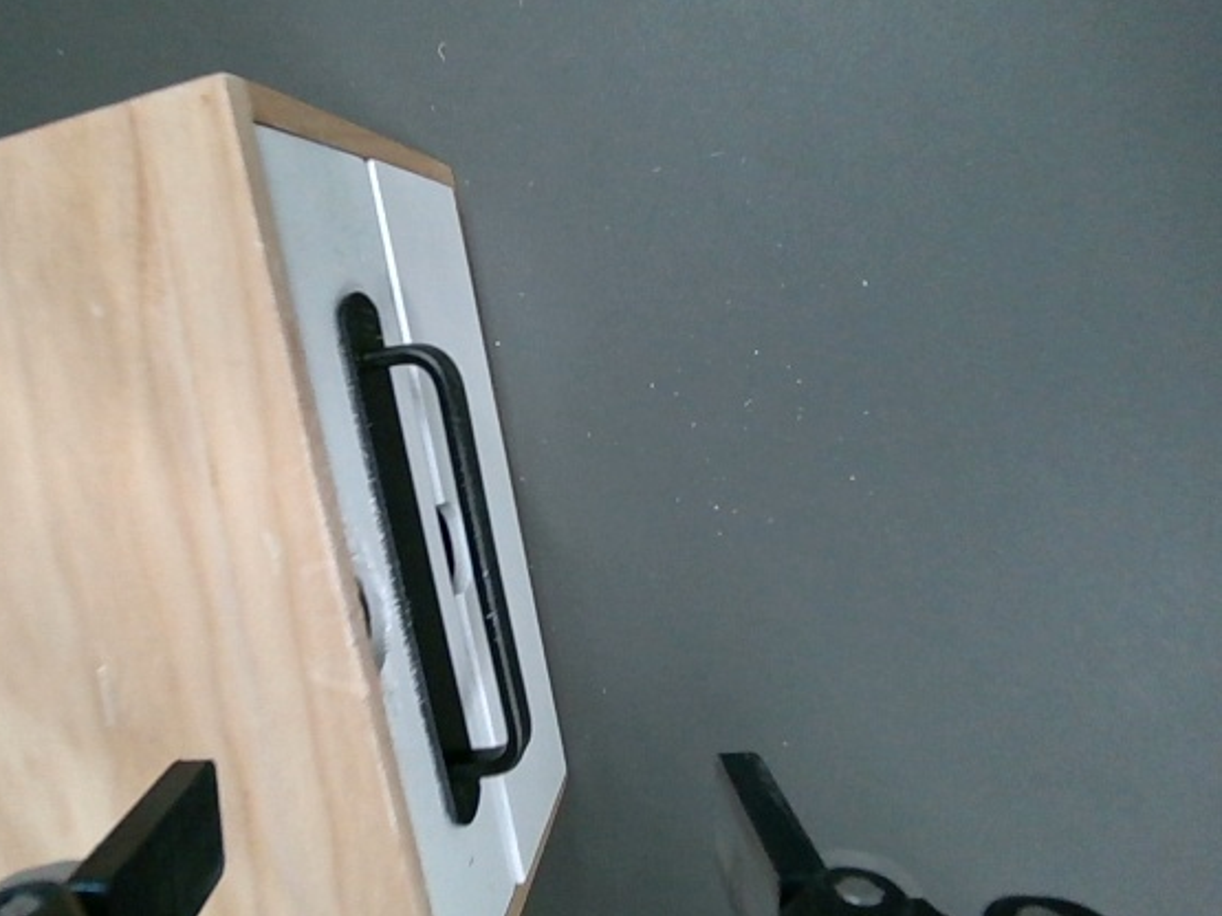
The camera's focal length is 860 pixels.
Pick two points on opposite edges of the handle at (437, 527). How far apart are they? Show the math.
Physical size ≈ 17.1 cm
Endpoints: (400, 347), (489, 776)
Size in pixels = sqrt((489 - 400)^2 + (776 - 347)^2) = 438 px
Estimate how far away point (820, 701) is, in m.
0.46
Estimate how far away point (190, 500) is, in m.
0.27
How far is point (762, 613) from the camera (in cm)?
45.6
